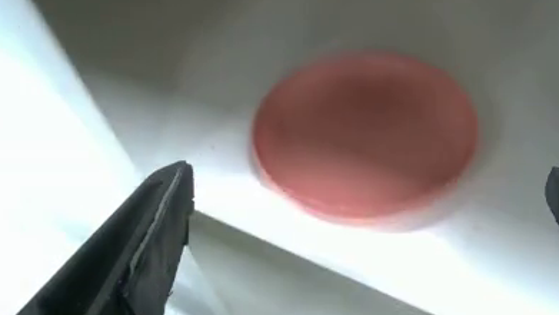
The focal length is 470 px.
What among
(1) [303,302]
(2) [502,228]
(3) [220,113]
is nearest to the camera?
(2) [502,228]

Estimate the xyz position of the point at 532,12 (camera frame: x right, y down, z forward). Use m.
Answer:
(0.250, -0.144, 0.443)

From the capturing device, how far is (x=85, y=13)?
1.739ft

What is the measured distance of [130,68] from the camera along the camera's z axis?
466mm

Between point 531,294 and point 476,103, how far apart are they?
17.1 centimetres

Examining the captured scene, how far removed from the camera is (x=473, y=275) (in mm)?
281

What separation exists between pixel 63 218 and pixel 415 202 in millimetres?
363

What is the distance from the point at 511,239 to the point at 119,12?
0.444 m

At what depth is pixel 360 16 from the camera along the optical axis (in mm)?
481

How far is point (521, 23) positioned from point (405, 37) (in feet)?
0.373

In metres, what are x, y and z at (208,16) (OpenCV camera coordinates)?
(-0.071, -0.144, 0.504)

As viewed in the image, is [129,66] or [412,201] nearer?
[412,201]

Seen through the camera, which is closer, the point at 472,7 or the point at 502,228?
the point at 502,228

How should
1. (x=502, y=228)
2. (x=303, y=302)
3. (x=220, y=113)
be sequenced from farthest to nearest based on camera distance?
1. (x=303, y=302)
2. (x=220, y=113)
3. (x=502, y=228)

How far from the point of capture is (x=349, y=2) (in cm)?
49.8

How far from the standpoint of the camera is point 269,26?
489mm

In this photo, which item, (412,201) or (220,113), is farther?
(220,113)

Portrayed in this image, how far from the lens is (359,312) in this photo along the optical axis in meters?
0.565

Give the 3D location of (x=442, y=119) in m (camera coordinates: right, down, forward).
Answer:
(0.127, -0.030, 0.354)

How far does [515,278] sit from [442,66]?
21.0 centimetres

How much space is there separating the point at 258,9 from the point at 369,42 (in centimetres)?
12.9

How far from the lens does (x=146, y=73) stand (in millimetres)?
457

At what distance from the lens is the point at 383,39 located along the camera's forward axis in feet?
1.486
